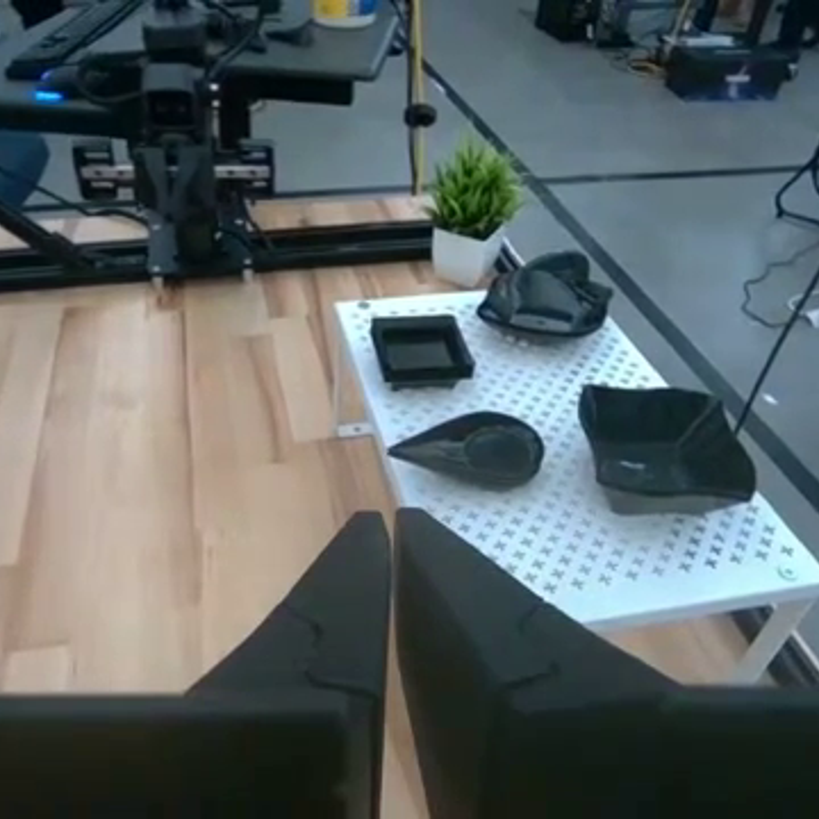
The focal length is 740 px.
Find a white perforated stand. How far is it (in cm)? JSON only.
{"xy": [649, 569], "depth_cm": 40.5}
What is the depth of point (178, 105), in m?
0.658
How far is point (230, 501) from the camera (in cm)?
62.1
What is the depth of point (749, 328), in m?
2.390
